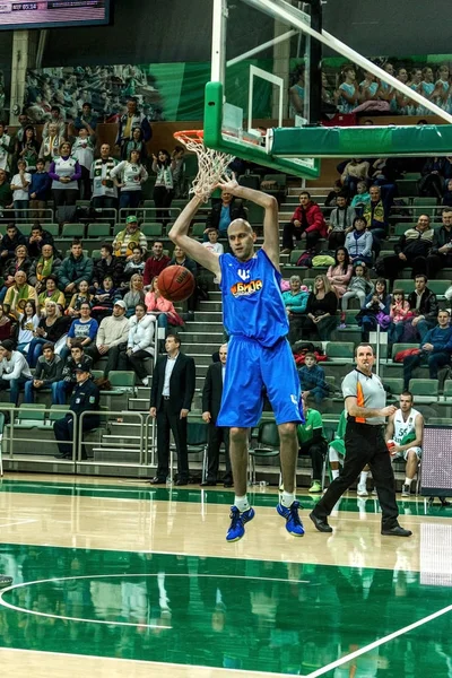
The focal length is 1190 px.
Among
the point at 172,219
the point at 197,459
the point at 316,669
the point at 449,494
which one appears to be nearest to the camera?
the point at 316,669

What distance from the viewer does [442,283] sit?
1842 cm

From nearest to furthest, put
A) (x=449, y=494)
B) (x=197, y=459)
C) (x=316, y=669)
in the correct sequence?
(x=316, y=669), (x=449, y=494), (x=197, y=459)

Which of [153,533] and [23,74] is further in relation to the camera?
[23,74]

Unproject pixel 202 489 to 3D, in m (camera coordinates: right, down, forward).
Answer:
(-0.30, 1.96, 15.50)

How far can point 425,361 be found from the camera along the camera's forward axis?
16484mm

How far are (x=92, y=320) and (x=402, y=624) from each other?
40.6 feet

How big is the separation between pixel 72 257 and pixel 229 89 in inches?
470

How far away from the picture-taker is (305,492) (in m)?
15.5

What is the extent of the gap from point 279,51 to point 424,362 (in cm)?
748

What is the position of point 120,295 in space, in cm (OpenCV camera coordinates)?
(-175, -72, 1975)

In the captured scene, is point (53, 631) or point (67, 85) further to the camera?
point (67, 85)

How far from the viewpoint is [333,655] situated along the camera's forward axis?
633 centimetres

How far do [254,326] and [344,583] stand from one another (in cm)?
228

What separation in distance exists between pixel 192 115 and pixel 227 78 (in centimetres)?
1660

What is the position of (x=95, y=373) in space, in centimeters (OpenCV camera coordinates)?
(-202, 53, 1845)

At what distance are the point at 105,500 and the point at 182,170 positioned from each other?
401 inches

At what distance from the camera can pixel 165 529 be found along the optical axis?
11586 mm

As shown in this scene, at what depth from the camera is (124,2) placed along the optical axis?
2666cm

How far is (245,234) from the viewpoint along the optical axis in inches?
297

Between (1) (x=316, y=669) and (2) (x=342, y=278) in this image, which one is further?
(2) (x=342, y=278)

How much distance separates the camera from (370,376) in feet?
38.1

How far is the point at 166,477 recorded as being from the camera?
16.2 metres
